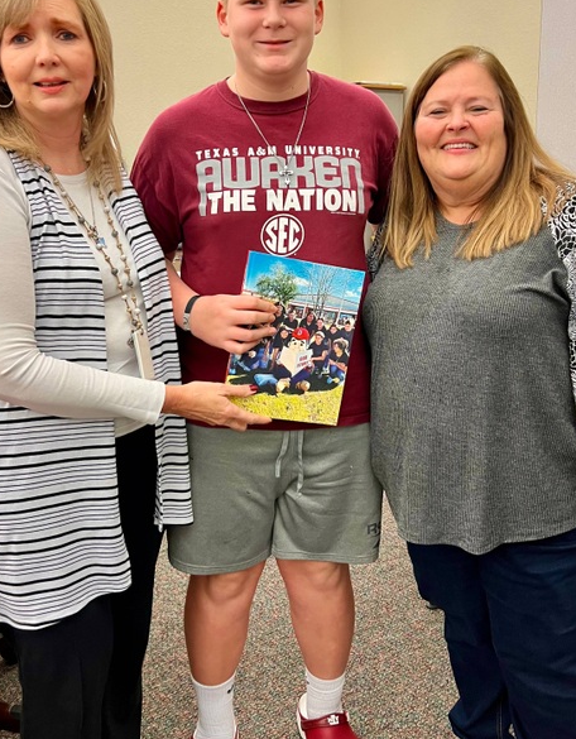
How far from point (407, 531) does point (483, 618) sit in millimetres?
280

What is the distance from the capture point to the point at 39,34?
1130mm

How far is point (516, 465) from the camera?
1.32 metres

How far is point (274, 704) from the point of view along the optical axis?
201cm

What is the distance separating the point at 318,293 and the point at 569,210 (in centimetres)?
44

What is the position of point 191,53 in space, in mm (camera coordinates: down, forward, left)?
(-1977, 4802, 604)

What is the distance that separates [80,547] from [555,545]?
2.63ft

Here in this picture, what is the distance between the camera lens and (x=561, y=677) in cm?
140

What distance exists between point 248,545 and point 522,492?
0.56m

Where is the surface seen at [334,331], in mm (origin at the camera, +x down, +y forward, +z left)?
(-69, 1395, -84)

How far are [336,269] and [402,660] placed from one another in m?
1.29

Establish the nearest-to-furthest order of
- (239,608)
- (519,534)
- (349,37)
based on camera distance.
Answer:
(519,534)
(239,608)
(349,37)

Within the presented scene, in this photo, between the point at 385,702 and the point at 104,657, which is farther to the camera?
the point at 385,702

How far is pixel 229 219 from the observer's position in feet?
4.63

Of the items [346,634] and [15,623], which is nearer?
[15,623]

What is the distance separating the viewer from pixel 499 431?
4.30 feet

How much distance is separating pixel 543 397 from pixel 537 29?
3.43m

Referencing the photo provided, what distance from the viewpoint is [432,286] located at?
1.34 metres

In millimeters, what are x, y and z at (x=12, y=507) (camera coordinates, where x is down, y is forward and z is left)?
(201, 1137, 403)

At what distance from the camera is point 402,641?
2264 millimetres

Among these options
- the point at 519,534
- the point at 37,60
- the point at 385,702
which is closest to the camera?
the point at 37,60

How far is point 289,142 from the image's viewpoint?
1433 millimetres

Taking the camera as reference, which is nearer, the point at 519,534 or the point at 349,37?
the point at 519,534
